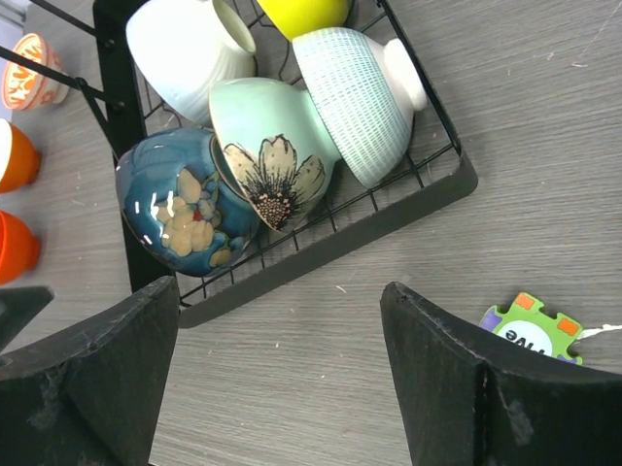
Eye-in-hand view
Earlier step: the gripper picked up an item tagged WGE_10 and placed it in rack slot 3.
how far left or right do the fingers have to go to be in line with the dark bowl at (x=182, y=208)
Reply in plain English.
Seen from the wrist camera, the dark bowl at (x=182, y=208) is offset from the fingertips by 0.07 m left.
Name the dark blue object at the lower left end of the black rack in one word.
bowl
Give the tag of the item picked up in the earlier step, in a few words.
WGE_10
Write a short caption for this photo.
Bowls stacked in a black dish rack
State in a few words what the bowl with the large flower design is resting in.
a black wire rack
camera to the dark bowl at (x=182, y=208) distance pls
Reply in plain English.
The distance between the lens and the dark bowl at (x=182, y=208) is 0.28 m.
